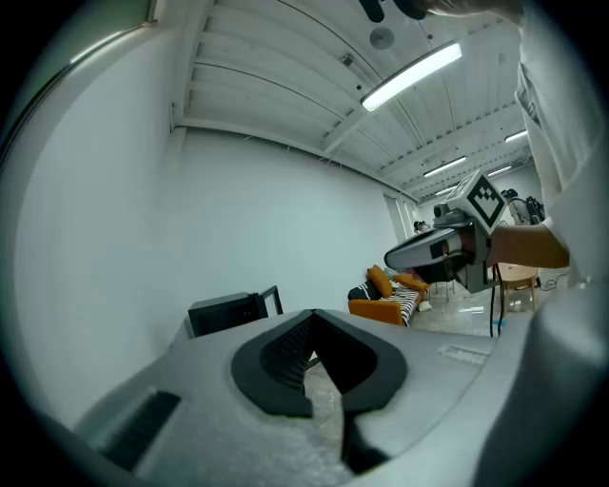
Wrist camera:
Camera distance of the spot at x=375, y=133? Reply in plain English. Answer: I'd say 1.91 m.
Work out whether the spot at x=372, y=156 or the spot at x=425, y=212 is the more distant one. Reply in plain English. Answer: The spot at x=425, y=212 is further away.
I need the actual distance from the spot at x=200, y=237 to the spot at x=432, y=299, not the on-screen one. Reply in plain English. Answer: It comes to 3.36 m.
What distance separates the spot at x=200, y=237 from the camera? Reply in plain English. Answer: I'd estimate 1.05 m.
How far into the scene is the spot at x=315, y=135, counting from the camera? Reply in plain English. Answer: 1.86 m, roughly.
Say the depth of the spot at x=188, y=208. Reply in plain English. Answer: Close to 1.03 m.
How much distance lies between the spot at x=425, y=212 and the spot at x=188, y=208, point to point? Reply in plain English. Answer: The distance is about 7.32 m.
